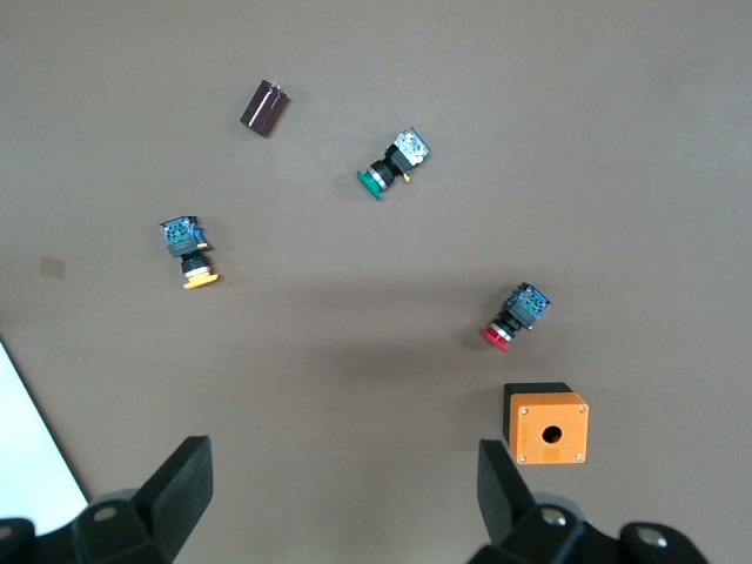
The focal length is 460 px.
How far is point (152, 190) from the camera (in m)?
0.520
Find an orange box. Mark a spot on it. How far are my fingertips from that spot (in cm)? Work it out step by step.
Where the fingertips would meet: pixel (349, 449), depth ~ 16.4 cm
Orange box: pixel (546, 416), depth ~ 49.5 cm
Ahead = object depth - fingertip depth = 49.5 - 16.4 = 33.1 cm
Right of the fingertips ~ 19.5 cm
Down from the fingertips ~ 8.5 cm
Total distance = sqrt(ahead**2 + right**2 + down**2) = sqrt(33.1**2 + 19.5**2 + 8.5**2) = 39.3 cm
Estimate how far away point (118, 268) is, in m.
0.536
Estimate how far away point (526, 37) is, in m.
0.486
